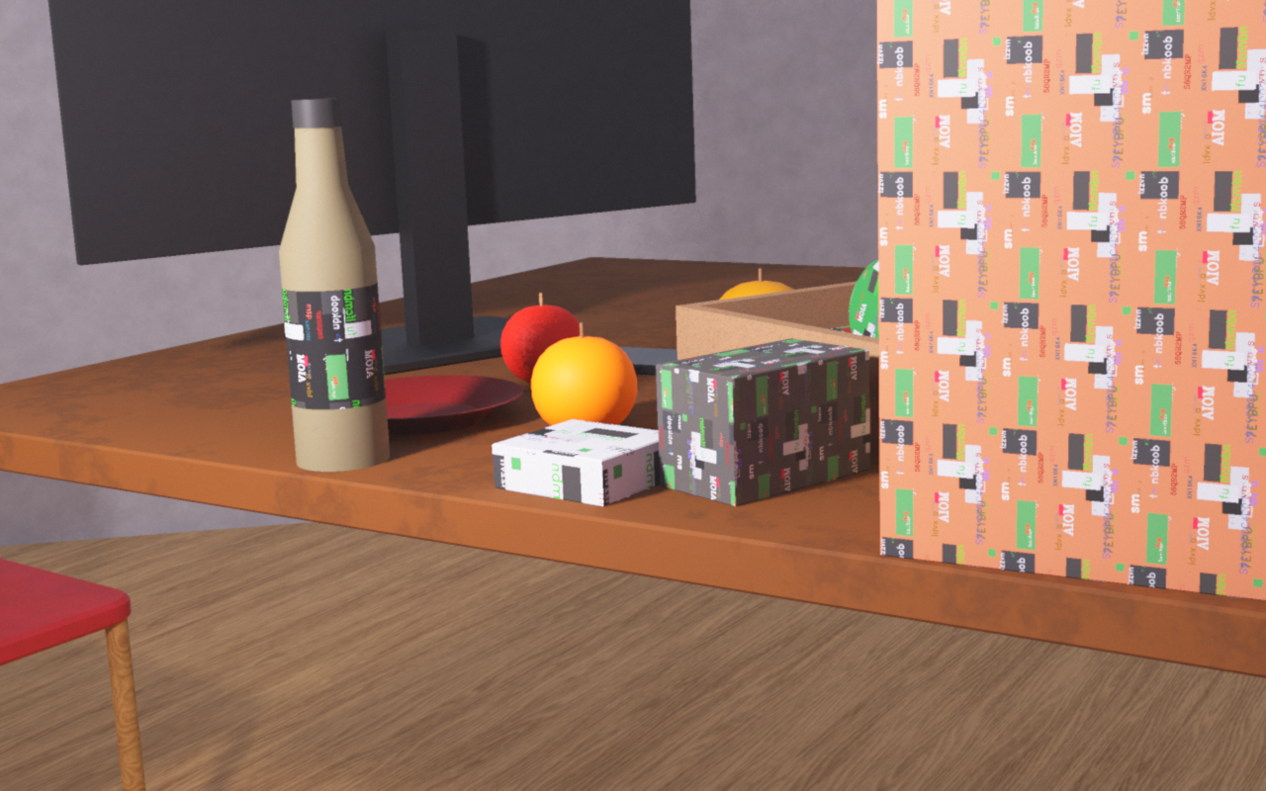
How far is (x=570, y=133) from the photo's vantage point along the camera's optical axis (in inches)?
58.48

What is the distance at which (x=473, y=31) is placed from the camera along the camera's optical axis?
1410 millimetres

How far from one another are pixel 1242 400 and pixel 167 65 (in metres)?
0.89

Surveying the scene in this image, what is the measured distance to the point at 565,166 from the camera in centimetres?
148.7

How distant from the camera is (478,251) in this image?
3.88 metres

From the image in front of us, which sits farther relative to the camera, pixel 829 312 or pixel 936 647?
pixel 936 647

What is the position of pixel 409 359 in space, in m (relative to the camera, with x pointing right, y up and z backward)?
(-0.187, 0.030, -1.332)

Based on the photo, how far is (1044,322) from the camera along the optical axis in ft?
2.40

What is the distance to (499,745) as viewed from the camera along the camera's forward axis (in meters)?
2.60

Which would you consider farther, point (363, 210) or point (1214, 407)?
point (363, 210)

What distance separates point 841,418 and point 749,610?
7.537 feet

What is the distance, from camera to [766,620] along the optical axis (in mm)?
3132

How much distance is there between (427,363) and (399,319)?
28.7 centimetres

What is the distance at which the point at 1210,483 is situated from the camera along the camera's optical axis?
0.71 m

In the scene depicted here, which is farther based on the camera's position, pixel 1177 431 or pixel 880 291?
pixel 880 291

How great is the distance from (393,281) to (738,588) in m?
3.11

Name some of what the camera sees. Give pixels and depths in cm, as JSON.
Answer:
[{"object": "box", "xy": [579, 462], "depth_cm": 90.5}]

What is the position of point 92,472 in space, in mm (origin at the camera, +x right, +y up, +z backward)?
(-377, -53, -1108)
